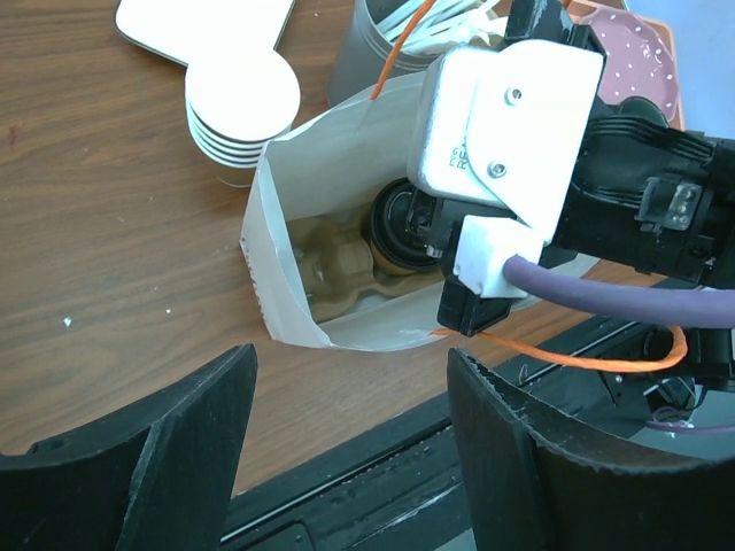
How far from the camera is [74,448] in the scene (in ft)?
0.222

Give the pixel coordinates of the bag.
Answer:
[276,264]

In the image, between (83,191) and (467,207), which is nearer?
(467,207)

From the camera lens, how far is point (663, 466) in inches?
1.69

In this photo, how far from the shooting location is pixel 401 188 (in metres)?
0.405

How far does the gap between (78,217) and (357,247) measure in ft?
0.905

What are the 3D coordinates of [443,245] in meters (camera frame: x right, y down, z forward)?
(0.022, -0.011, 0.141)

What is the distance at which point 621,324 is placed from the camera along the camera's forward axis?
24.16 inches

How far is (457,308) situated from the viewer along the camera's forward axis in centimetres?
19.3

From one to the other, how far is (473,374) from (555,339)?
20.21 inches

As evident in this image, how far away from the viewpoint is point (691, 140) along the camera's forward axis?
0.162 meters

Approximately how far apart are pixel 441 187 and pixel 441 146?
1.1 cm

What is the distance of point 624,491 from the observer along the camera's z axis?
1.86 inches

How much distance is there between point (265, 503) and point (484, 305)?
0.363 m

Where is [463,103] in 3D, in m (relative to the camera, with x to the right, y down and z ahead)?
(0.024, -0.048, 0.122)

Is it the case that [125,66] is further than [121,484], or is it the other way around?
[125,66]

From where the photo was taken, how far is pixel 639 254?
0.177 m

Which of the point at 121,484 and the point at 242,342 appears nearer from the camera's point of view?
the point at 121,484
